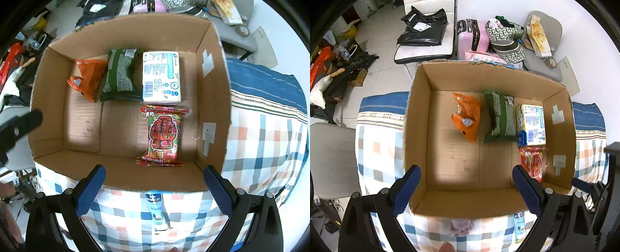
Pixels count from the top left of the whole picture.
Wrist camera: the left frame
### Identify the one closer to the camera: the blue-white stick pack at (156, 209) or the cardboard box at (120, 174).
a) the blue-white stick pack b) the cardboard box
b)

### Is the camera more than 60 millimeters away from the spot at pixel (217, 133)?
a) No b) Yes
b)

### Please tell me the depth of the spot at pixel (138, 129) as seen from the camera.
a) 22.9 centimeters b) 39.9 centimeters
a)

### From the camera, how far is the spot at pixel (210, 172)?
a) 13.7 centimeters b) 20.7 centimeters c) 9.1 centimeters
c)

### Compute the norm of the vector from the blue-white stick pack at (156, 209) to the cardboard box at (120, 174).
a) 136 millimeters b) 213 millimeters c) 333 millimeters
a)

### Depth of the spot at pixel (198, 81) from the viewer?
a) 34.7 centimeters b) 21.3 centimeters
b)

